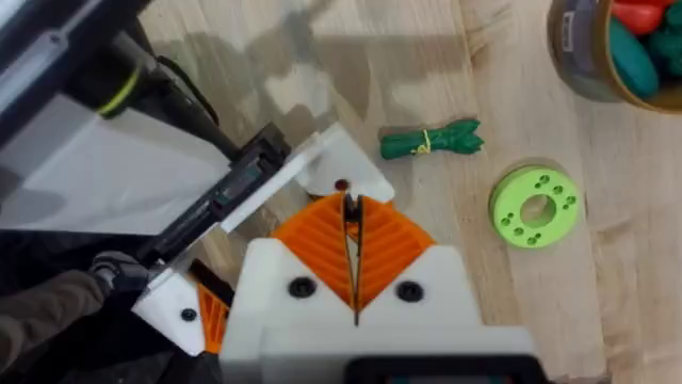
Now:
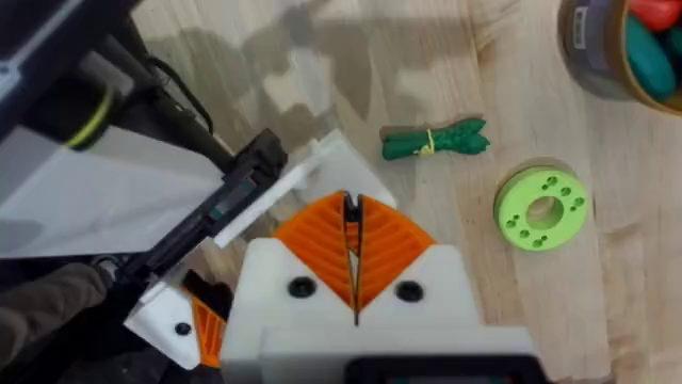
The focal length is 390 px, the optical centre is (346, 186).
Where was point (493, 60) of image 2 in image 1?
[487, 63]
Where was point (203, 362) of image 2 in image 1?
[207, 349]
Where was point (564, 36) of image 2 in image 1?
[554, 42]
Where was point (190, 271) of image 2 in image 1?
[196, 259]
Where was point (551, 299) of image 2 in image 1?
[546, 297]
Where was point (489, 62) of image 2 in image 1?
[483, 65]
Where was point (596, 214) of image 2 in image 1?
[588, 213]
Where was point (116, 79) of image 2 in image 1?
[144, 59]
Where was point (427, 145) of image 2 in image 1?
[424, 145]
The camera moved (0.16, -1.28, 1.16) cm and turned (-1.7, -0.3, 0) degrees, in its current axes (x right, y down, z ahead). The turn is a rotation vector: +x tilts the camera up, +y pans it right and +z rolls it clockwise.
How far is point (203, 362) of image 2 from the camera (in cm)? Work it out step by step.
In image 1: (207, 349)
Lens distortion: small
Corrected for the turn = (207, 349) rotated by (1.7, 0.3, 0) degrees = (211, 335)
Disparity in y = 335 − 362 = -27 px
Pixels from centre = 335 − 186 = 149 px
Depth = (focal length × move down − pixels from centre × move ahead) ÷ disparity = (390 × (-1.28) − 149 × 1.16) ÷ (-27) = (-499.2 − 172.84) ÷ (-27) = -672.04 ÷ (-27) = 24.9 cm
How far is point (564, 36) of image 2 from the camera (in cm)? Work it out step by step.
In image 1: (554, 42)
Lens distortion: small
Corrected for the turn = (554, 42) rotated by (1.7, 0.3, 0) degrees = (559, 28)
Disparity in y = 28 − 36 = -8 px, too small to triangulate
Estimated depth ≈ 34.7 cm
